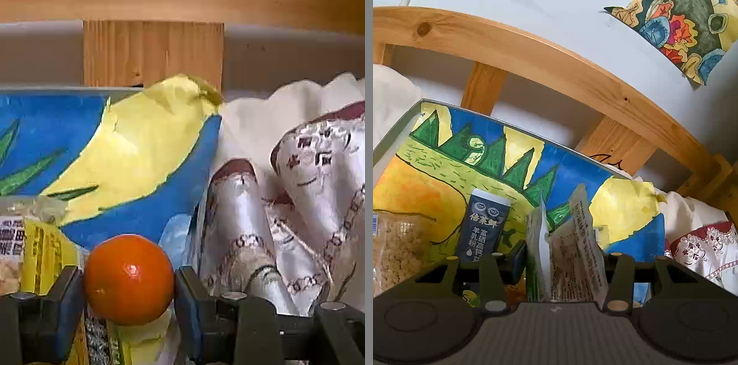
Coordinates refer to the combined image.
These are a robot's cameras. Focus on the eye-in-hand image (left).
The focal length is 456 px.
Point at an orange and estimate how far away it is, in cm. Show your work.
Pixel: (128, 278)
Opposite edges: (129, 235), (129, 325)
Size in pixels = 325 - 235 = 90 px
Actual size ≈ 2.8 cm
Distance from the camera = focal length × actual size / size in pixels = 456 × 2.8 / 90 = 14.2 cm
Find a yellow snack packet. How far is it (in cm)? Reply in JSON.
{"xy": [44, 253], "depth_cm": 20.1}
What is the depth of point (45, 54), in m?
0.387
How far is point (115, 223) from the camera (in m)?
0.259
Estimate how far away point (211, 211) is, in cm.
21.7
